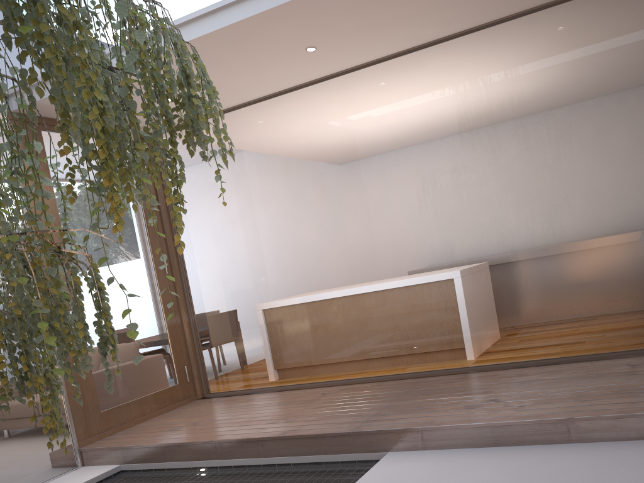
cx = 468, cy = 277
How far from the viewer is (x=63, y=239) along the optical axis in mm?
1630

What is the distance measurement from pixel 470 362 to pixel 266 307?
6.23ft

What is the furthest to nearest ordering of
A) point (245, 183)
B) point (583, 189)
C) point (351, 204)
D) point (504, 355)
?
point (245, 183), point (351, 204), point (504, 355), point (583, 189)

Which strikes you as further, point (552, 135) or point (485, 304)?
point (485, 304)

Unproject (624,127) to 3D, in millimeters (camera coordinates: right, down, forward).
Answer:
(1001, -993, 3502)

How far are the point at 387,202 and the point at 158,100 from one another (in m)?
2.62

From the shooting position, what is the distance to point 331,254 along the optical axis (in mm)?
4325

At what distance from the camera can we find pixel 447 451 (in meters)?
2.88

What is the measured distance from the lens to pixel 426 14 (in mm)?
3401

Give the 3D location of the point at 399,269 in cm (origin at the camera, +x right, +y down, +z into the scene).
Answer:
(-56, -6, 415)

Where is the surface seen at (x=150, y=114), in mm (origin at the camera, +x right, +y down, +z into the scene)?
(-880, -444, 1440)

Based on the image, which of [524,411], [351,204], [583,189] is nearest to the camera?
[524,411]

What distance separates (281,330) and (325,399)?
929 mm

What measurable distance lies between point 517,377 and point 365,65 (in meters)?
2.62

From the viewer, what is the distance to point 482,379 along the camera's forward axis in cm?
372

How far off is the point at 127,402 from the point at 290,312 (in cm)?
143

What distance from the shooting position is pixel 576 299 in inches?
147

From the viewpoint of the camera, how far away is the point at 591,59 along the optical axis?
352 centimetres

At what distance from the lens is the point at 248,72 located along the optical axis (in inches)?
150

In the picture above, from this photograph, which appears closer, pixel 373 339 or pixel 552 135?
pixel 552 135

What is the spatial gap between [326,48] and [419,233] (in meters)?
1.45

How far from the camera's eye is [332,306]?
14.4 feet

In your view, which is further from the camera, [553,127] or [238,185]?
[238,185]
